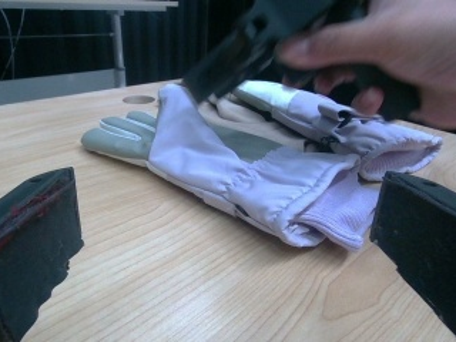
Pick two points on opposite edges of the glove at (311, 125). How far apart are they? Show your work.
True size ≈ 20.3 cm
Opposite edges: (245, 102), (424, 166)
Size in the image = √((424 − 245)² + (166 − 102)²) = 190 px
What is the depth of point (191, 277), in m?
0.173
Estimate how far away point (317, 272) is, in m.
0.178
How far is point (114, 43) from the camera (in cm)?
160.9
